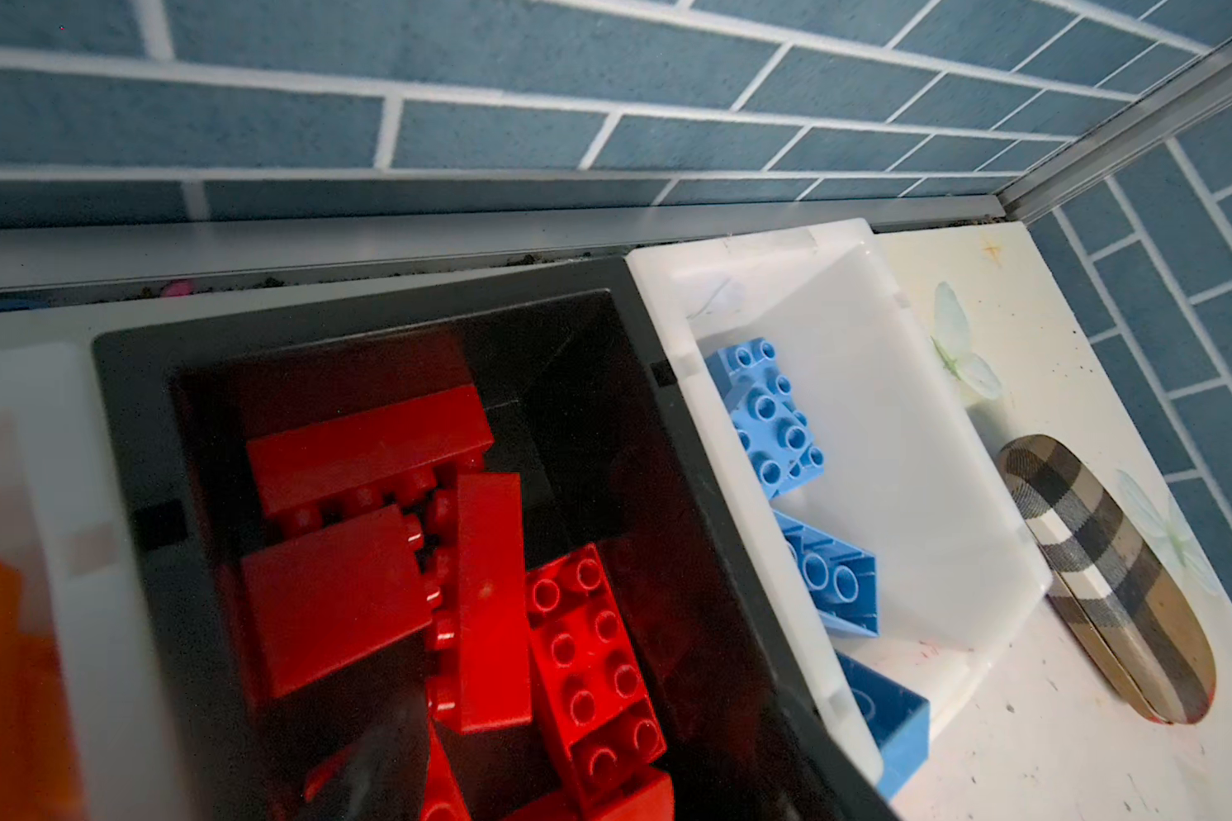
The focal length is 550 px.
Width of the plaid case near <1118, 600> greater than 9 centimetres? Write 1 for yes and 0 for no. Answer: 0
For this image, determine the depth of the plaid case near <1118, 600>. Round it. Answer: About 29 centimetres.
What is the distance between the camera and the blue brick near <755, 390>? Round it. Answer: About 21 centimetres.
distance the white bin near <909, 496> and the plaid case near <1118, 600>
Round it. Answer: About 18 centimetres.
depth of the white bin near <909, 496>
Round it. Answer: About 22 centimetres.
